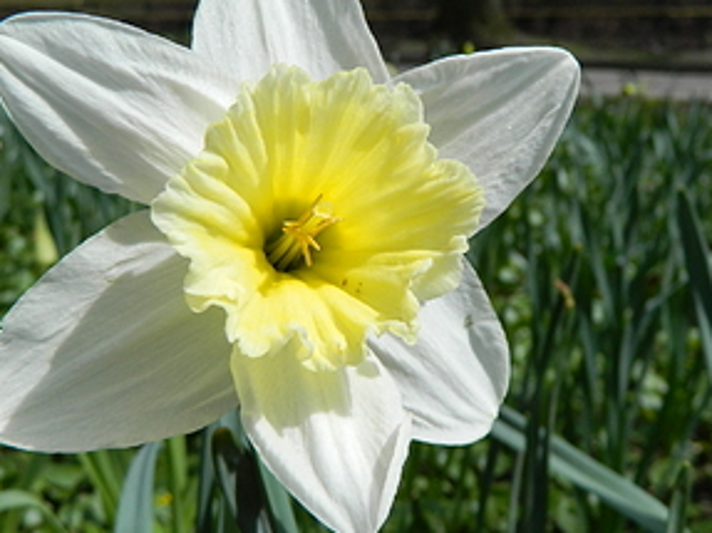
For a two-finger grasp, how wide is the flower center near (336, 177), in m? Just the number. 0.048
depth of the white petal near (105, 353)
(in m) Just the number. 0.172
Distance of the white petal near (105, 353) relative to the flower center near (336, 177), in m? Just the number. 0.048
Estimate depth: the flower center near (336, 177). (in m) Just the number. 0.196
